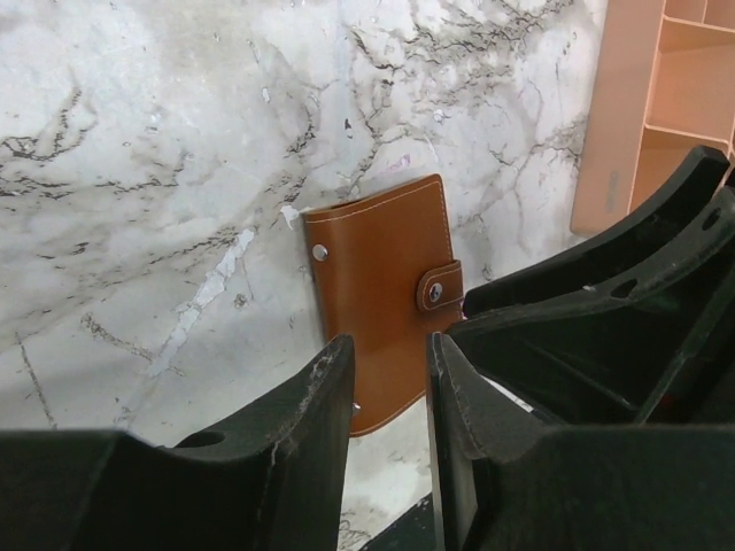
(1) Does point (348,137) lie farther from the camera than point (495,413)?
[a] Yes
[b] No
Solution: [a] Yes
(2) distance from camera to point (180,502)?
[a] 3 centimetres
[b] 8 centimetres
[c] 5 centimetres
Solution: [c] 5 centimetres
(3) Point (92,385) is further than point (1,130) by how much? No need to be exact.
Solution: 2 centimetres
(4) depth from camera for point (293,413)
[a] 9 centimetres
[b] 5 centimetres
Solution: [a] 9 centimetres
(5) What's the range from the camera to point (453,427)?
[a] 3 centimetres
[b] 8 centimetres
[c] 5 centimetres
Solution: [b] 8 centimetres
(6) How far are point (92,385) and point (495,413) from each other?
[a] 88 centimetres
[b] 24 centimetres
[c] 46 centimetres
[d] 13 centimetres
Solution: [d] 13 centimetres
